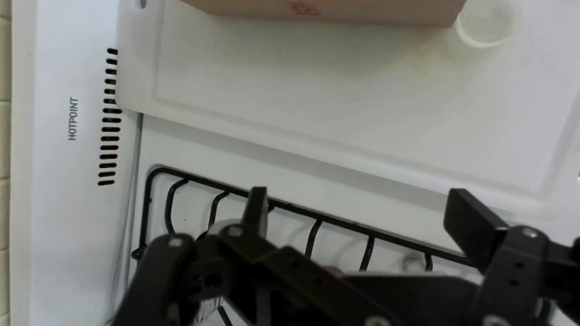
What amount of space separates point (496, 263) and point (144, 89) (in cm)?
36.2

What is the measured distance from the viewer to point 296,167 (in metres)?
0.363

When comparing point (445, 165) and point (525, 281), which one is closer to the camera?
point (525, 281)

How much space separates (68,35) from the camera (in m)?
0.329

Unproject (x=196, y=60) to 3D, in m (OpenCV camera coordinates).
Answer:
(-0.097, -0.104, 0.334)

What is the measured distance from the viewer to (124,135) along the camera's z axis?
1.307 ft

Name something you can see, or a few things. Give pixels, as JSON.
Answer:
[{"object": "water bottle", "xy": [211, 310]}]

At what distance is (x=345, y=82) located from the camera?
0.293m

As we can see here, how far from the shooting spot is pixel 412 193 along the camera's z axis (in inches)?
12.90

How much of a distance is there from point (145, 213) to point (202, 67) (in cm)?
21.8

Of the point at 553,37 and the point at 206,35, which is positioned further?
the point at 206,35

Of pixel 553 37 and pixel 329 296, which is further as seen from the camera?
pixel 553 37

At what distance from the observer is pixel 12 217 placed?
360 mm

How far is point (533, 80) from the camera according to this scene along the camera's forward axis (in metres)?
0.249

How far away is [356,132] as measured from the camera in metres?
0.298

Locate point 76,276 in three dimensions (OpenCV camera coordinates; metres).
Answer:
(-0.266, 0.139, 0.411)

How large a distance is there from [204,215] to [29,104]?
0.219 metres
